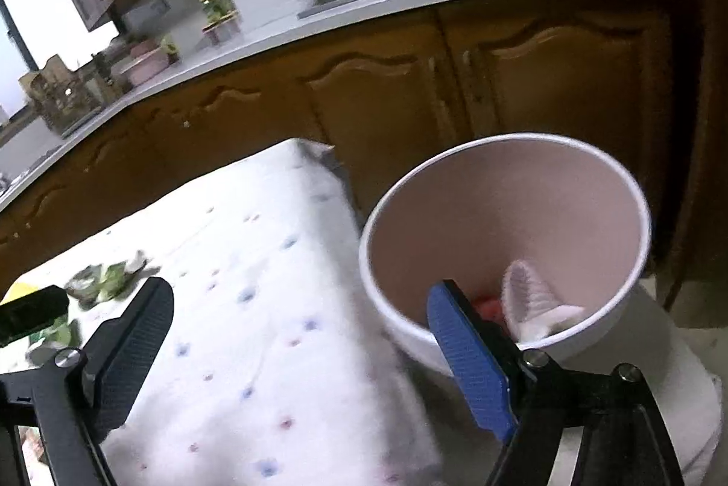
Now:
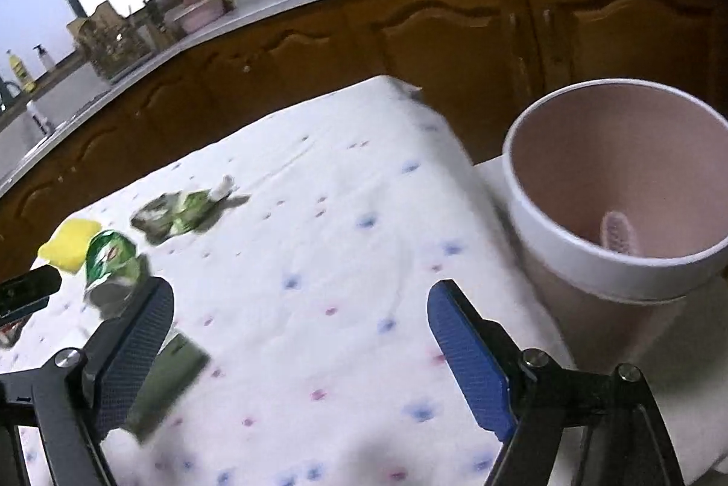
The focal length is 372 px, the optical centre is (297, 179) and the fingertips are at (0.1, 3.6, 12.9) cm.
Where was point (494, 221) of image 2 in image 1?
[359, 295]
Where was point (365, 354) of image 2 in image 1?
[233, 414]
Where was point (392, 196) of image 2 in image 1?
[270, 271]
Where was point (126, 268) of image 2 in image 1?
[57, 335]
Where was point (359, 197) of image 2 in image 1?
[244, 272]
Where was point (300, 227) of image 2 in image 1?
[195, 299]
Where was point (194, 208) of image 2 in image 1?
[113, 279]
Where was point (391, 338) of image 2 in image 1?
[250, 404]
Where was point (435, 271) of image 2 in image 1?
[292, 346]
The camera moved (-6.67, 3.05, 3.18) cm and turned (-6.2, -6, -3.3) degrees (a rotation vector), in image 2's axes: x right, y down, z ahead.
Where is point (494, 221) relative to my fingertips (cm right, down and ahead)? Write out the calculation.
Same point in image 1: (359, 295)
Lens distortion: too large to triangulate
Depth ≈ 23.0 cm
Right of the camera ≈ 13.6 cm
Down from the camera ≈ 2.9 cm
From the fingertips = (right, down, depth) − fingertips = (13.6, 2.9, 23.0) − (0.1, 3.6, 12.9) = (13.5, -0.7, 10.1) cm
Would closing now pinch that exact spot? no
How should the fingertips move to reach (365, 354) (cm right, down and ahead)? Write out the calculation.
Same point in image 1: (233, 414)
Lens distortion: too large to triangulate
Depth ≈ 18.6 cm
Right of the camera ≈ 3.7 cm
Down from the camera ≈ 9.6 cm
From the fingertips = (right, down, depth) − fingertips = (3.7, 9.6, 18.6) − (0.1, 3.6, 12.9) = (3.6, 6.0, 5.7) cm
Would closing now pinch that exact spot? no
